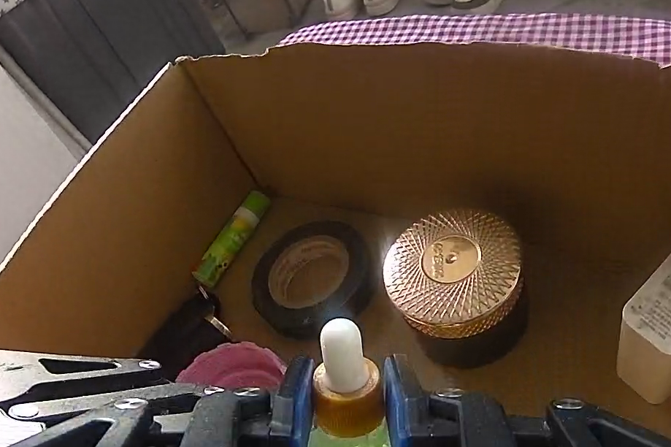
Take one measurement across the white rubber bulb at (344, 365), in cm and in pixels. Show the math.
Real size ≈ 1.9 cm
Endpoints: (339, 317), (347, 394)
Apparent size = √((347 - 339)² + (394 - 317)²) = 77 px
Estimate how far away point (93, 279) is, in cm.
24.8
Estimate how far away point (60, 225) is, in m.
0.23
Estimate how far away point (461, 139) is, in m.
0.21
